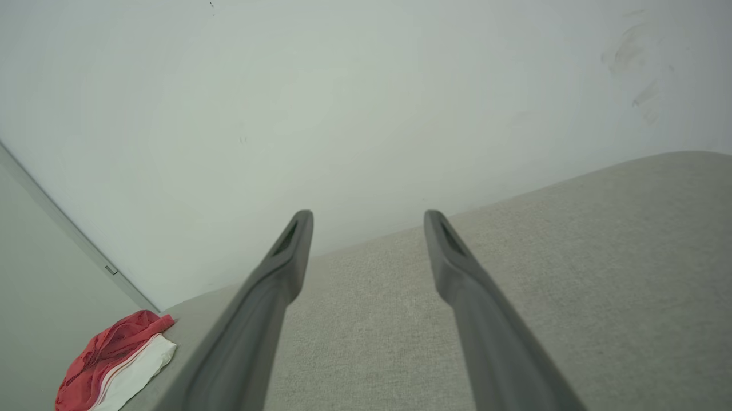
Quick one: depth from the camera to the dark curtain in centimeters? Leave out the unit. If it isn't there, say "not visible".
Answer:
not visible
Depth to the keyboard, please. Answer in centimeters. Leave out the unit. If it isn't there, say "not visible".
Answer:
not visible
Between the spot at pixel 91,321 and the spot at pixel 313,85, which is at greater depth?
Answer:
spot at pixel 91,321
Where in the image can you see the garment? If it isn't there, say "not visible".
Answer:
114,360
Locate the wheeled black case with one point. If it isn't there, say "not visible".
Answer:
not visible
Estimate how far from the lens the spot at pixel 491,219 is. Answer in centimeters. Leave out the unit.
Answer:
39.1
